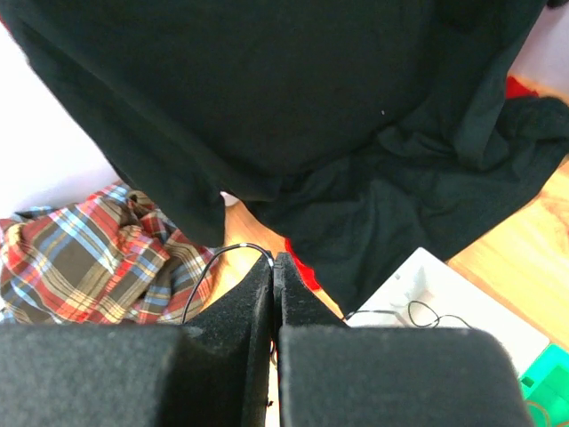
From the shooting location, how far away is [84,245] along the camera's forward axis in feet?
1.457

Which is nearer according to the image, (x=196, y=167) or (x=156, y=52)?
(x=156, y=52)

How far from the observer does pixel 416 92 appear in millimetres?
425

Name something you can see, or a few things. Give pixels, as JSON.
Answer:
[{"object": "thin black cable", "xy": [210, 263]}]

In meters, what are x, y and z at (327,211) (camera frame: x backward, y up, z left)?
(-0.453, 0.003, -0.051)

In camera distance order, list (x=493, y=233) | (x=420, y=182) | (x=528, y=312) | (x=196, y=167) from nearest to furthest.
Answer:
(x=196, y=167) < (x=528, y=312) < (x=493, y=233) < (x=420, y=182)

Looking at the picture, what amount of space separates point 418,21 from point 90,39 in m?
0.270

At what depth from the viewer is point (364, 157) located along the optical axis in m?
0.476

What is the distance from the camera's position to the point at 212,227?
0.379 m

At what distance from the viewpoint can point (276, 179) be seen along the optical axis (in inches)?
17.08

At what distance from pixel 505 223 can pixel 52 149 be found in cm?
56.4

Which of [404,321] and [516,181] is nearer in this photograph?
[404,321]

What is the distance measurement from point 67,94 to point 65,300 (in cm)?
29.1

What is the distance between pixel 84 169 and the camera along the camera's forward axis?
54.9 centimetres

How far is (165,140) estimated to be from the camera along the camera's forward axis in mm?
303

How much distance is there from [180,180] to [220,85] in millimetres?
88

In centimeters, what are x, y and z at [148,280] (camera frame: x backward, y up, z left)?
(-44.4, -7.7, 15.7)

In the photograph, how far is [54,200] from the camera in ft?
1.819
